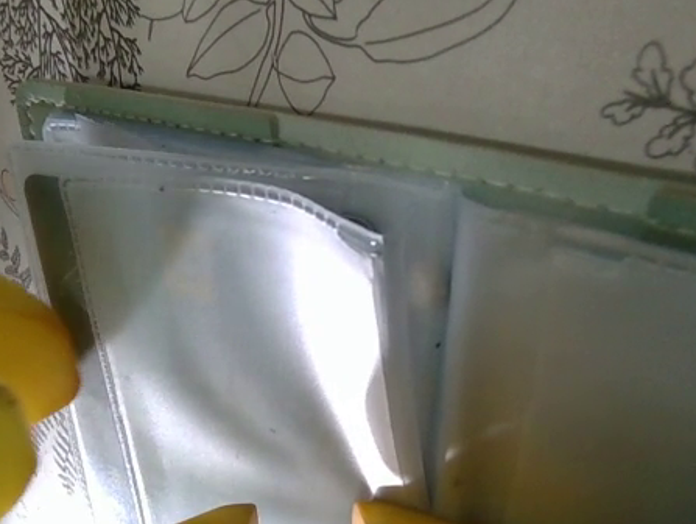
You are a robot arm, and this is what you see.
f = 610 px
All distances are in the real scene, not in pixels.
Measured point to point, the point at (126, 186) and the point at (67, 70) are 3 centimeters apart.
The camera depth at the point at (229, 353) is 10 centimeters.
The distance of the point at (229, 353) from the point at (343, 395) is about 2 centimeters.
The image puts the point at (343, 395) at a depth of 8 centimeters.
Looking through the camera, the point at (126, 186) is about 10 centimeters away.
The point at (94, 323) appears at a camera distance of 12 centimeters.
